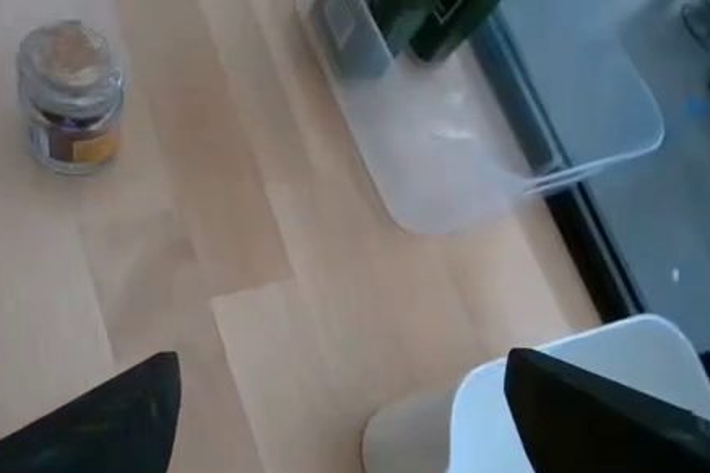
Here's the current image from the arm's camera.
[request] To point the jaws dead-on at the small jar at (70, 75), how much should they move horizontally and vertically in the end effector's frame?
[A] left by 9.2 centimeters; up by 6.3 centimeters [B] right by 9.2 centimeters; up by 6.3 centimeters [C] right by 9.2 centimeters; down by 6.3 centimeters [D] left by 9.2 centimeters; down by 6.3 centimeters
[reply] [A]
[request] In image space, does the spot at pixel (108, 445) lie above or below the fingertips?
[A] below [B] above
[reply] [A]
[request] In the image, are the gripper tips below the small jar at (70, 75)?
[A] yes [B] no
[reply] [A]
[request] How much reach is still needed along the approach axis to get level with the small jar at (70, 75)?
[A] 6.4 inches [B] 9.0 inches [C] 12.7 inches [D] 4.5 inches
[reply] [D]
